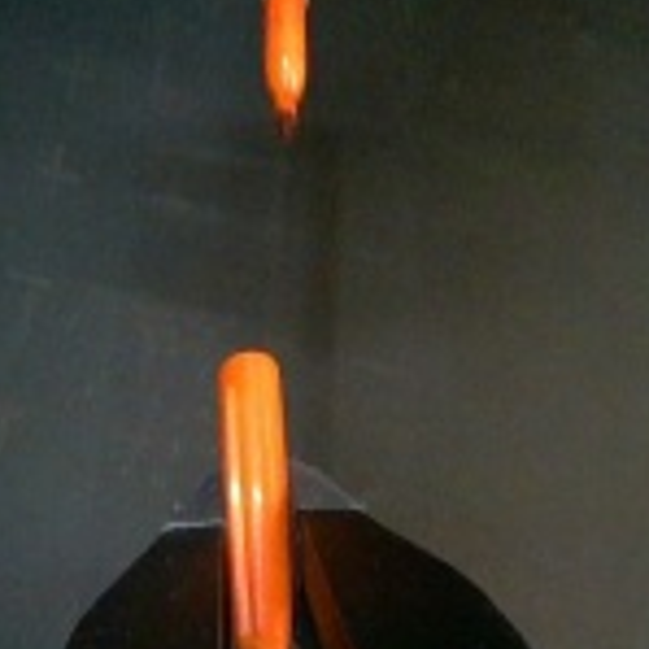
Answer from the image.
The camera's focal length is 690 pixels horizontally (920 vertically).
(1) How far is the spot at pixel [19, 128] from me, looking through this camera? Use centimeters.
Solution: About 28 cm
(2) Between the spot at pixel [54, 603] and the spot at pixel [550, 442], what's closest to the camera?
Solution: The spot at pixel [54, 603]
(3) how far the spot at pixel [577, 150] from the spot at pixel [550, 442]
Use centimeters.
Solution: About 12 cm
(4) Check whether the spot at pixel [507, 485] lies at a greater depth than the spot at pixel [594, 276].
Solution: No
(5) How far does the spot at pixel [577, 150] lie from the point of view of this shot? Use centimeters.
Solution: About 35 cm
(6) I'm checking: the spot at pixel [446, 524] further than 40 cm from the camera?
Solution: No
